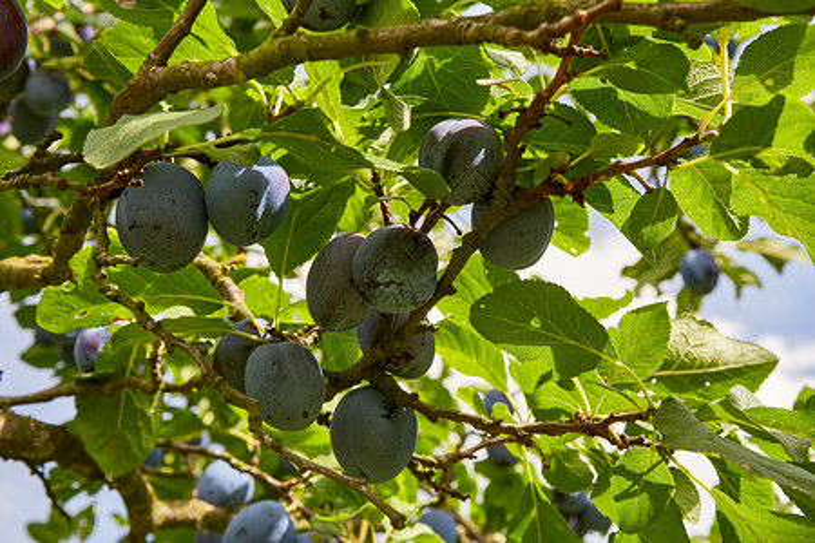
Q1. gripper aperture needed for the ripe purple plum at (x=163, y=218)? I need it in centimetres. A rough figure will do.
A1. 4

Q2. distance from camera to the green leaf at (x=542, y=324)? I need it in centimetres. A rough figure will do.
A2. 55

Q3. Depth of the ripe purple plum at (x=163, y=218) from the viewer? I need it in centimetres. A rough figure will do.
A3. 50

